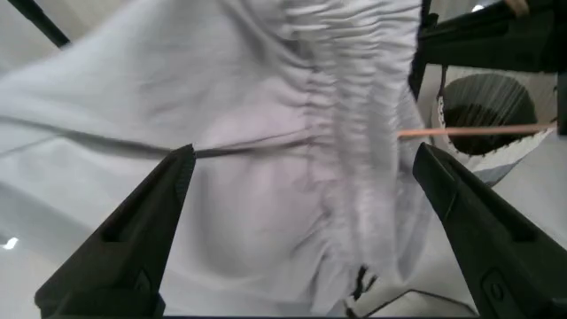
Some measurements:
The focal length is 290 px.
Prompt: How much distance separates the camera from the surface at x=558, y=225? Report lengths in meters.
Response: 1.037 meters

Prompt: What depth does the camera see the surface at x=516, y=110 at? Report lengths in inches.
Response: 42.4 inches

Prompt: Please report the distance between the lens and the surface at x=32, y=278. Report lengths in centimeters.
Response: 141.4 centimeters

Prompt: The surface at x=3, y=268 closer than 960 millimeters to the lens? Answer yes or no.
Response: no

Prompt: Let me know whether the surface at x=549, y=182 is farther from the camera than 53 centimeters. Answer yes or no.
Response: yes

